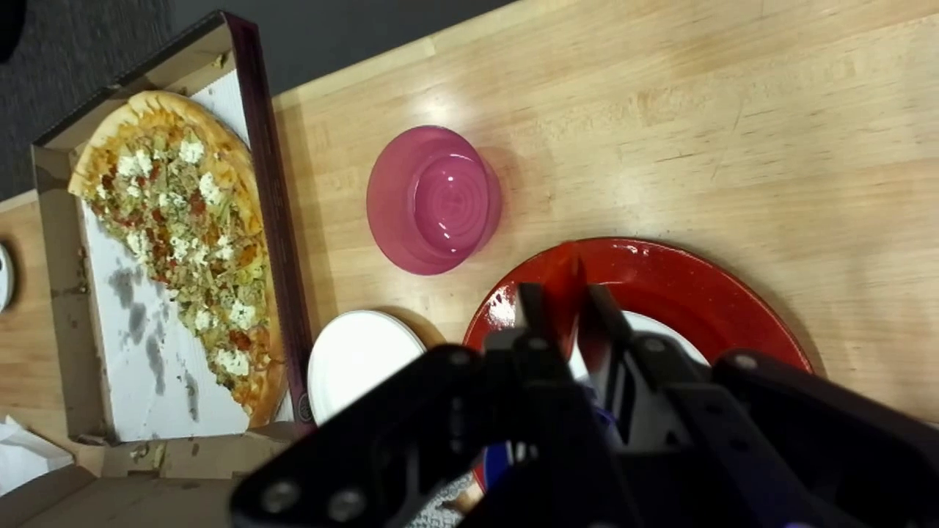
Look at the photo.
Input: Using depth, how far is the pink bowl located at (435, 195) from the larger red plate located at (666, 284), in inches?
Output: About 8.2 in, straight-line.
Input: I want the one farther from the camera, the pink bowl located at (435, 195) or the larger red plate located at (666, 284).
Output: It's the pink bowl.
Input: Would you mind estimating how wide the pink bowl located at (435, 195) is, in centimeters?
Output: About 11.4 cm.
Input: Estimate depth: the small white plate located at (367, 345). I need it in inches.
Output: That's 20.3 in.
